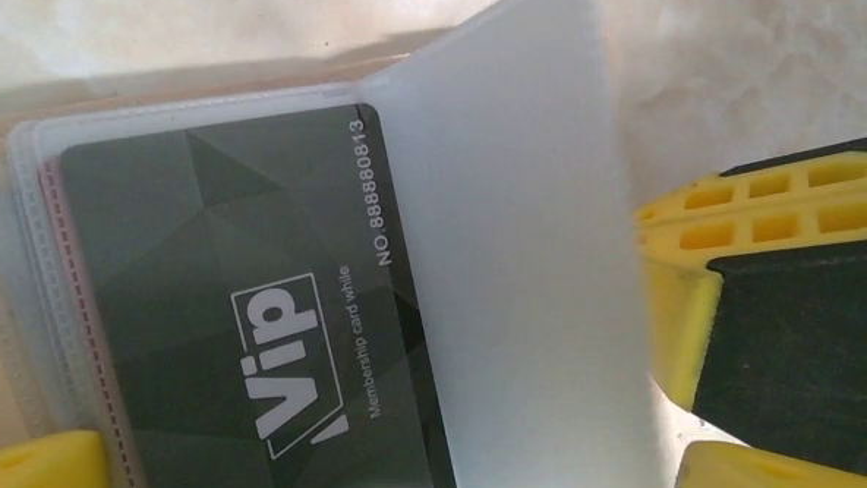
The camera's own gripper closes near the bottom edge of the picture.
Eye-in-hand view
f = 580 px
Move the end effector until it points at the dark grey credit card near <254, 384> — how far in each direction, sideways and vertical?
[1] right by 1.0 inches and up by 0.2 inches
[2] left by 1.0 inches and up by 0.2 inches
-> 2
In gripper-forward terms, how far away is the dark grey credit card near <254, 384> from the tips?
-> 0.5 inches
